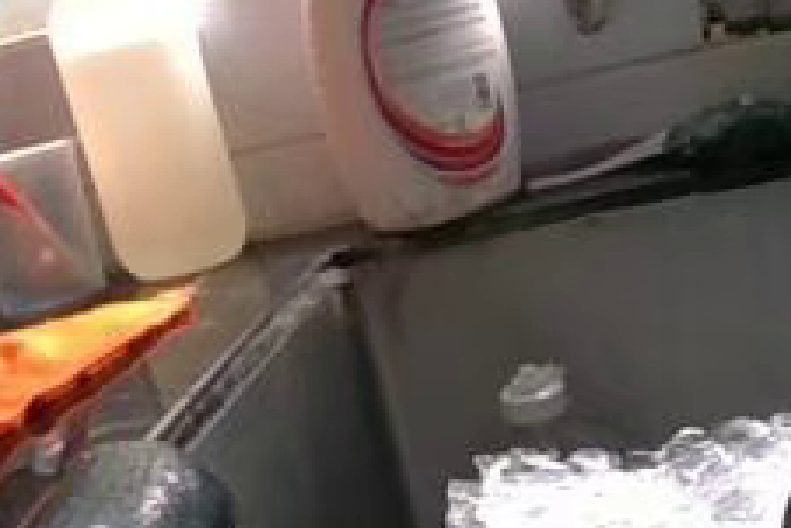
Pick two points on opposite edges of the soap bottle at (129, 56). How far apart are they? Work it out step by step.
Physical size ≈ 6.7 cm
Edges: (61, 73), (197, 40)
Size in pixels = √((197 - 61)² + (73 - 40)²) = 140 px
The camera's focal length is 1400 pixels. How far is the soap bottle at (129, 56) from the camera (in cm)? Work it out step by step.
Depth = focal length · physical size / size in pixels = 1400 · 6.7 / 140 = 67.0 cm
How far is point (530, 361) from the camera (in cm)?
65.0
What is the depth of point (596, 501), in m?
0.216
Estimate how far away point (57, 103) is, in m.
0.696
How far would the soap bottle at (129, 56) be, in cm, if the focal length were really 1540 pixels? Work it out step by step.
Depth = focal length · physical size / size in pixels = 1540 · 6.7 / 140 = 73.7 cm
